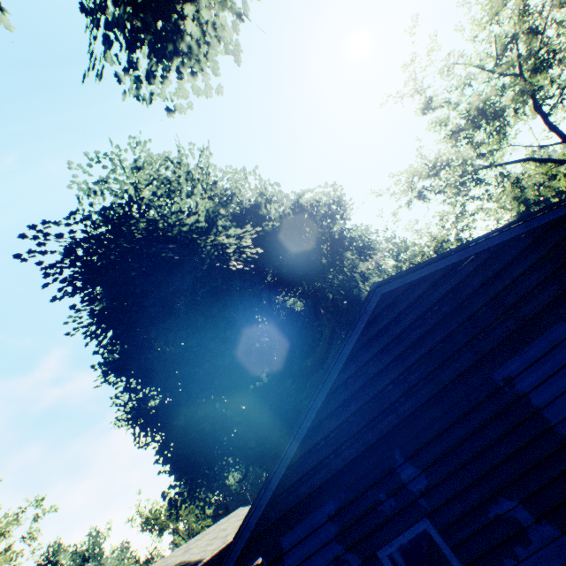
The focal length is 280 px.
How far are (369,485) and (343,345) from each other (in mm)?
2442

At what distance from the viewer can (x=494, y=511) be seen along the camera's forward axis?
4141mm

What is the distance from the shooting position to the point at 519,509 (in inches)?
159

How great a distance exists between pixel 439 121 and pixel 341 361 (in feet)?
90.8

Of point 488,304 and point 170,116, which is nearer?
point 488,304

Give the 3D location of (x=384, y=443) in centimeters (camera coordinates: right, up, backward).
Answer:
(180, -285, -502)

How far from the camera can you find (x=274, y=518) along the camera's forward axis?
5.51 metres

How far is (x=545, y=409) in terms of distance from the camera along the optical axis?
4199 millimetres

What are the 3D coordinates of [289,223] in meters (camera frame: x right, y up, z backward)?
(0.44, 3.99, -18.92)

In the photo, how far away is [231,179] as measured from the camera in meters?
16.8

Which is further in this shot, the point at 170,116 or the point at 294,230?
the point at 294,230

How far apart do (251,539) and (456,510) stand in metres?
3.86

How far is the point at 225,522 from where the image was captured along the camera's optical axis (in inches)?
1307

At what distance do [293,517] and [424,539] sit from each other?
8.95 m

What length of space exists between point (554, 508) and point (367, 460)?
2516mm

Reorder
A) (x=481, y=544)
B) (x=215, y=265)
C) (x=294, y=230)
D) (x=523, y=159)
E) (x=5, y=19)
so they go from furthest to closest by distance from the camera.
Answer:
(x=523, y=159) → (x=294, y=230) → (x=215, y=265) → (x=5, y=19) → (x=481, y=544)

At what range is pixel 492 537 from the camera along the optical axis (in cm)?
408

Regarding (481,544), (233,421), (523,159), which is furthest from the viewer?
(523,159)

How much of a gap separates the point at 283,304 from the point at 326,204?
34.7 ft

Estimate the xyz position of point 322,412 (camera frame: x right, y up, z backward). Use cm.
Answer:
(79, -259, -566)

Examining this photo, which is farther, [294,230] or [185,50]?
[294,230]

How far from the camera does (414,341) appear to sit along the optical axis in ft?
17.3

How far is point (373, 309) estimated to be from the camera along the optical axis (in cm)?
529
